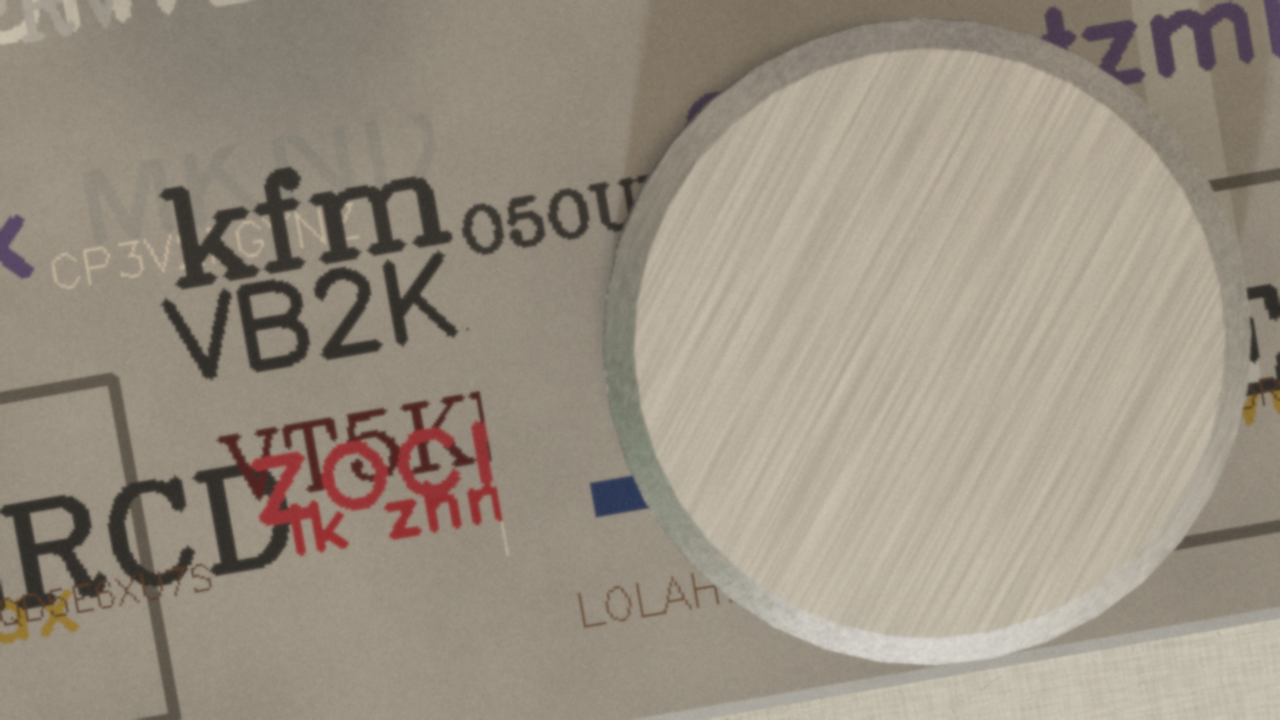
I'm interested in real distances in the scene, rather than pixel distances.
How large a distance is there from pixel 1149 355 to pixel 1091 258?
15 millimetres

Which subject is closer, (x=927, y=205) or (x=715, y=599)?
(x=927, y=205)

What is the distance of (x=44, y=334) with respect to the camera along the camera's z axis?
54.7cm

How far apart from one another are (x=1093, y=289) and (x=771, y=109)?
1.89 inches

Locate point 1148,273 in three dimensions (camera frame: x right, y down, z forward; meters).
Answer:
(0.066, -0.011, 0.511)

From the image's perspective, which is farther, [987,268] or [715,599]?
[715,599]

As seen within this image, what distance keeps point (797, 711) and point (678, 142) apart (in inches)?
30.75

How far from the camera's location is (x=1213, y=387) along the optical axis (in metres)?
0.51

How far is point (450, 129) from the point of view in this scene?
21.46 inches

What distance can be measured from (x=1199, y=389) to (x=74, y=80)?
0.16 meters

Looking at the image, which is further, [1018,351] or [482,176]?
[482,176]

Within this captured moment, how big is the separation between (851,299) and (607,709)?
76 millimetres

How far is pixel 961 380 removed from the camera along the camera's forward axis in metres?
0.51

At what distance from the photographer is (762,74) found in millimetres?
513

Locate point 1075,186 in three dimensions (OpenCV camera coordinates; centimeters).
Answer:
(5.7, -2.3, 51.1)

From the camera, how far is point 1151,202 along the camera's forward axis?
51.1 centimetres

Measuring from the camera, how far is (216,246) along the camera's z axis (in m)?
0.55

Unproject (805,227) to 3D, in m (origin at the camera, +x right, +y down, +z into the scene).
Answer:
(0.022, -0.017, 0.511)

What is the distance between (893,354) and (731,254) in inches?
0.98

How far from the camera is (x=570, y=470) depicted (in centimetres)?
54.8

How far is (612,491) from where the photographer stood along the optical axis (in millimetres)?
548
